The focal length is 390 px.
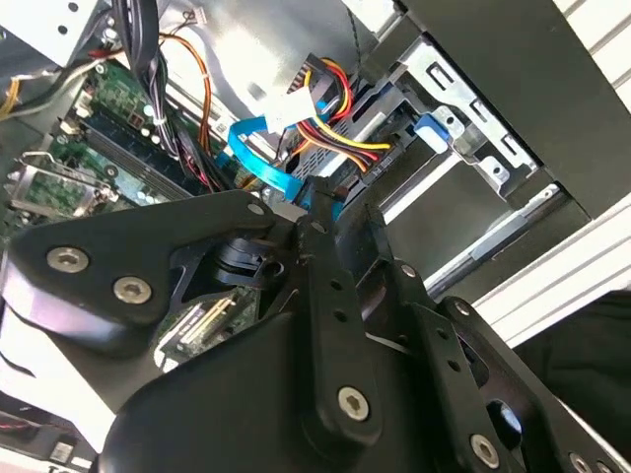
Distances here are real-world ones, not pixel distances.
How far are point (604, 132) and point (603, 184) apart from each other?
0.03 m

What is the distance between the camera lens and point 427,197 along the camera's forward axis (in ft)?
0.97

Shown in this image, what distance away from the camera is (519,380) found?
0.09 meters

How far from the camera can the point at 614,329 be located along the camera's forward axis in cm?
68.5

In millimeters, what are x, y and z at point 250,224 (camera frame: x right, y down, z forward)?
(-16, -3, 103)

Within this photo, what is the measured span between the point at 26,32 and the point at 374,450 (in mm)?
184

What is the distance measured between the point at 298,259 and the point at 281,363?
0.03 m

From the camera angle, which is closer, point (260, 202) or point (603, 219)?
point (260, 202)

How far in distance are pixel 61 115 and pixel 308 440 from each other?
0.35 metres

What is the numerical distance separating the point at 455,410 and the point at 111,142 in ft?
1.00

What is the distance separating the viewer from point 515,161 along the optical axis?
17.2 cm

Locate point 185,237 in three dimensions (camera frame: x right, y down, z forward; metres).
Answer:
(-0.028, 0.001, 0.087)

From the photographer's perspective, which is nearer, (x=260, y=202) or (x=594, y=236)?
(x=260, y=202)

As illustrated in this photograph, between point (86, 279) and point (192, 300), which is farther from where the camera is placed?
point (192, 300)

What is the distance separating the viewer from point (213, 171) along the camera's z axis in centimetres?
27.3

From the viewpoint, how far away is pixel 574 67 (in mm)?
146

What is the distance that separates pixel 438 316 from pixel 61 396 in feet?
0.27

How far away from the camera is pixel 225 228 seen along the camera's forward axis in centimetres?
9.6

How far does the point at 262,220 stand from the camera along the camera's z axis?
0.352ft

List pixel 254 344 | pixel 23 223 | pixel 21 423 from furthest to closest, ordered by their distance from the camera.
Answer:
pixel 23 223, pixel 21 423, pixel 254 344

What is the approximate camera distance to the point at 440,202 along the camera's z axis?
27.8 cm

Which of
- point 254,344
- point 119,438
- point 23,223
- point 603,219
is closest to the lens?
point 119,438

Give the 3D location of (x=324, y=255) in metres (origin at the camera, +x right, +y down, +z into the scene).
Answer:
(0.003, 0.005, 0.101)
